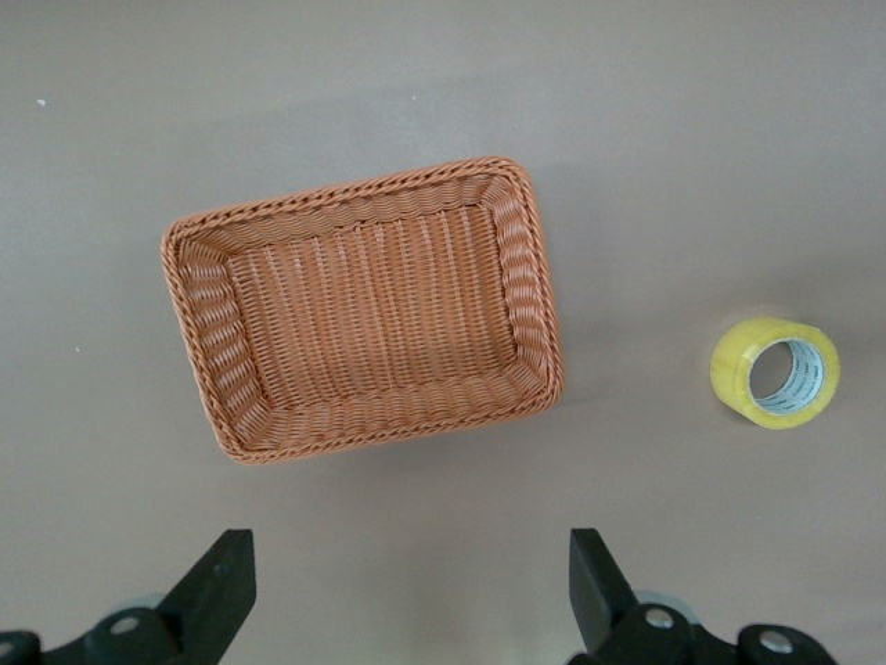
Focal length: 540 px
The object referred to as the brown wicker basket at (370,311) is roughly 34.1 centimeters long.
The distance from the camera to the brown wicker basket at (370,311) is 54.9 centimeters.
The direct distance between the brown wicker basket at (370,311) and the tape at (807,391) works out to 45.8 centimeters.
